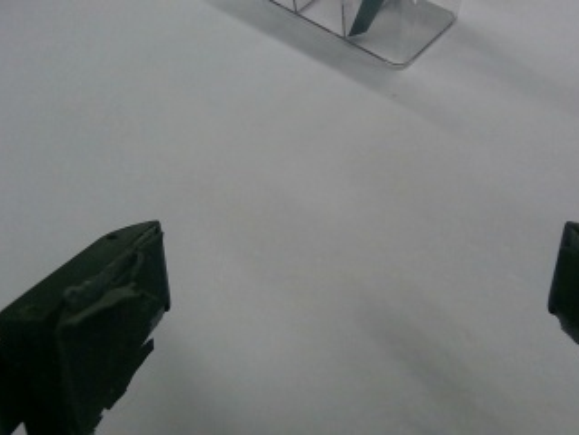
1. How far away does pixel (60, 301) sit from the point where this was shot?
63 mm, roughly.
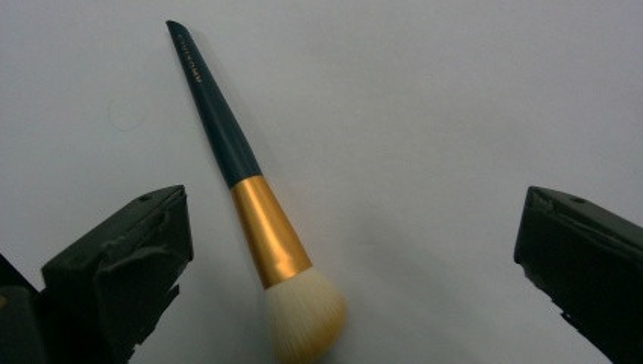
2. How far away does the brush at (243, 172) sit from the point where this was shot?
145 mm, roughly.
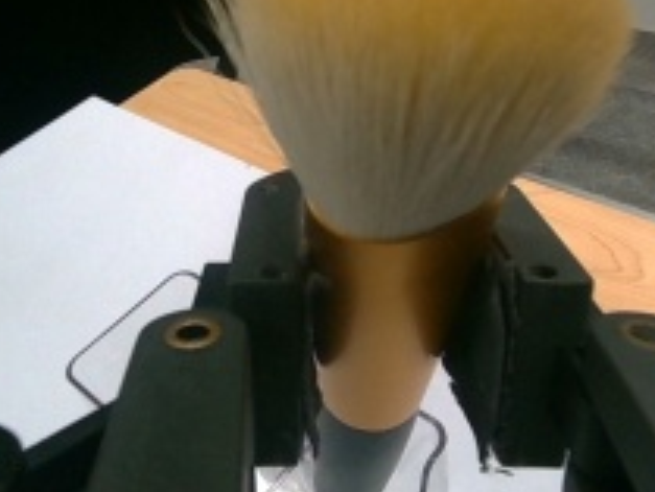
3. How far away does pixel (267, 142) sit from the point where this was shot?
543 mm, roughly.
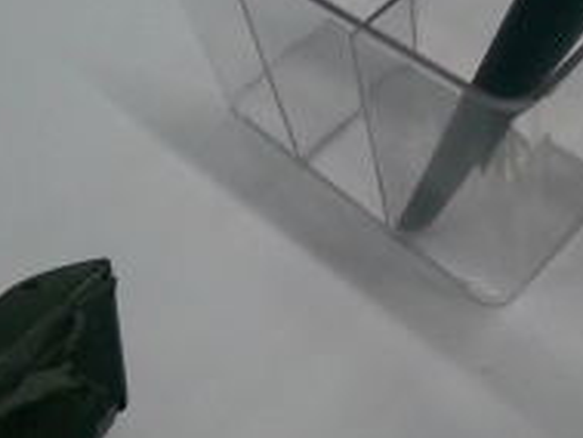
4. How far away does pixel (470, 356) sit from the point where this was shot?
181 mm, roughly.
